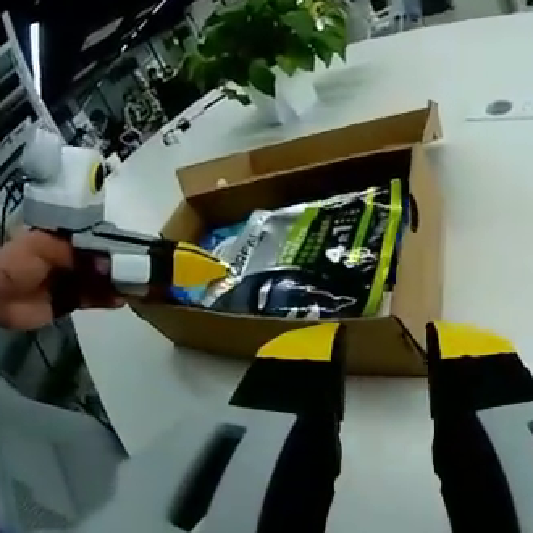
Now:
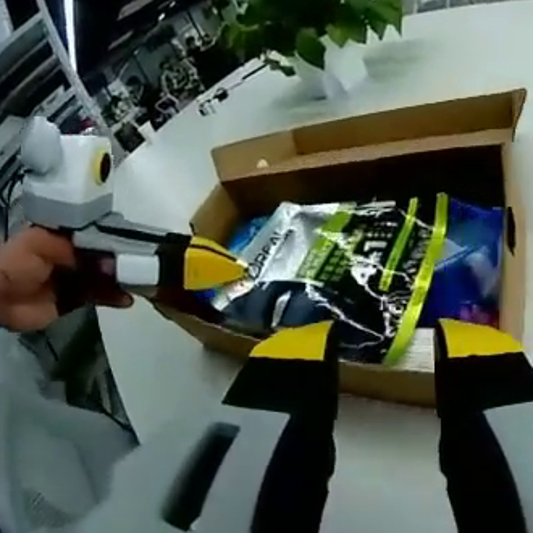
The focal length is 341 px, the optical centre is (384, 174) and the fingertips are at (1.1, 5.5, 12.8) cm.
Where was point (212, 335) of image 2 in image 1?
[193, 329]
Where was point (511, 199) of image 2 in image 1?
[416, 192]
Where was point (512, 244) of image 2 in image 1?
[420, 226]
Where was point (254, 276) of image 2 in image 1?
[236, 274]
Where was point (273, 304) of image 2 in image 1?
[257, 294]
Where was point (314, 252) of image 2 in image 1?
[289, 243]
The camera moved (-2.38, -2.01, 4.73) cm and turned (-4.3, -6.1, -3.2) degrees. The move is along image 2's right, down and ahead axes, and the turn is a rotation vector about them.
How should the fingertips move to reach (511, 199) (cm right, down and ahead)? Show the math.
In image 1: (416, 192)
Lens distortion: too large to triangulate
Estimated depth ≈ 17.9 cm
Right of the camera ≈ 7.0 cm
Down from the camera ≈ 1.4 cm
From the fingertips = (right, down, depth) − fingertips = (7.0, 1.4, 17.9) − (1.1, 5.5, 12.8) = (5.9, -4.1, 5.1) cm
Is that point where the fingertips would close? no
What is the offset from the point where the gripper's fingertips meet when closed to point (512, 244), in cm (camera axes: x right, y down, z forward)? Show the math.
In image 1: (420, 226)
Lens distortion: too large to triangulate
Estimated depth ≈ 17.3 cm
Right of the camera ≈ 7.0 cm
Down from the camera ≈ 3.8 cm
From the fingertips = (right, down, depth) − fingertips = (7.0, 3.8, 17.3) − (1.1, 5.5, 12.8) = (5.9, -1.7, 4.5) cm
Is that point where the fingertips would close? no
